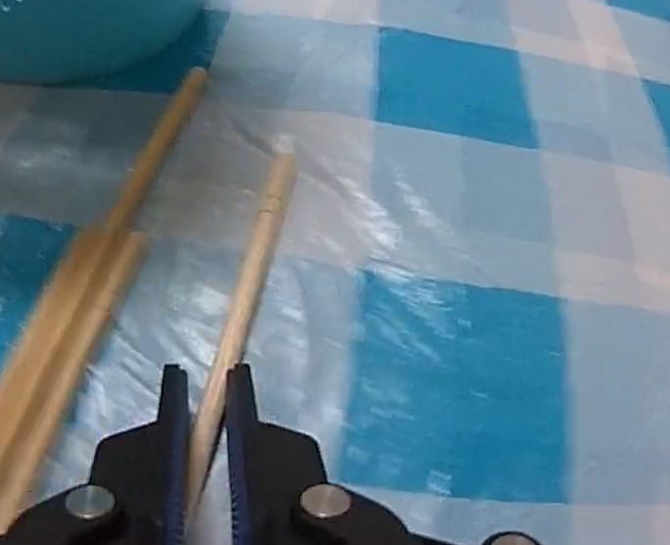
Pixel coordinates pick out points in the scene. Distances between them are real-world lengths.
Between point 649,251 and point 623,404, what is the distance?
0.054 m

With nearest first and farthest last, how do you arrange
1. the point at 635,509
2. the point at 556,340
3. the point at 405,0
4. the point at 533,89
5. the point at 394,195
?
the point at 635,509 → the point at 556,340 → the point at 394,195 → the point at 533,89 → the point at 405,0

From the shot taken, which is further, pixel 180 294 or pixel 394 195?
pixel 394 195

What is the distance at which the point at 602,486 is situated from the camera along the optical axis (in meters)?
0.128

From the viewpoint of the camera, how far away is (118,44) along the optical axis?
18.2 cm

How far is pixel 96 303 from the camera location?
0.138 meters

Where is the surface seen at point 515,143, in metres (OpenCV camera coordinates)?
(0.060, -0.041, 0.189)

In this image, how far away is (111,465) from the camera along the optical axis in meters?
0.087

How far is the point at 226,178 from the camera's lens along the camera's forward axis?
0.167m

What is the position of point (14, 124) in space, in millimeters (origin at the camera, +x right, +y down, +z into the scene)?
(-103, -48, 171)

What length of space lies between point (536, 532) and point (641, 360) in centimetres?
5.7

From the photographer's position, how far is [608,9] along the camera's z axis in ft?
0.821

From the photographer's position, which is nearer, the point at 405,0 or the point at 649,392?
the point at 649,392

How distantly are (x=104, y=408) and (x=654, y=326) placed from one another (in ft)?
0.480

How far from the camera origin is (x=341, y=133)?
18.2 cm

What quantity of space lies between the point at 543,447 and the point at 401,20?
0.166 metres

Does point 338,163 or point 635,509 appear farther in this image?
point 338,163

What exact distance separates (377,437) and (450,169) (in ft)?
0.284

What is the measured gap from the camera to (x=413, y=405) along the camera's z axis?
135 mm

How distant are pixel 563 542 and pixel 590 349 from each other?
0.051 metres

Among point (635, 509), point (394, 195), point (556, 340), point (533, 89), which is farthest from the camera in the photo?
point (533, 89)

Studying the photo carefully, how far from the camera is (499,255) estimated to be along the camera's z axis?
163 mm

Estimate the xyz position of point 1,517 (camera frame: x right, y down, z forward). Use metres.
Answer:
(-0.068, 0.054, 0.106)
